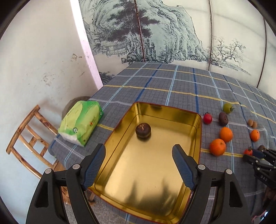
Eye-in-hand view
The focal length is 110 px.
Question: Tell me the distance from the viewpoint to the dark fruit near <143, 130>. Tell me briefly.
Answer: The depth of the dark fruit near <143, 130> is 24 centimetres.

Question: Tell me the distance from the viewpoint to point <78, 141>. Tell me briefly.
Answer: The depth of point <78, 141> is 24 centimetres.

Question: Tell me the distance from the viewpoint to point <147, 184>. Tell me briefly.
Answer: The depth of point <147, 184> is 18 centimetres.

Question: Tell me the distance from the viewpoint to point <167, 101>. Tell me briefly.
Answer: The depth of point <167, 101> is 34 centimetres.

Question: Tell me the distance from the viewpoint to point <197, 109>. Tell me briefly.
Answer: The depth of point <197, 109> is 30 centimetres.

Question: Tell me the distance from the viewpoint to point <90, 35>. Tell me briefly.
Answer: The depth of point <90, 35> is 65 centimetres.

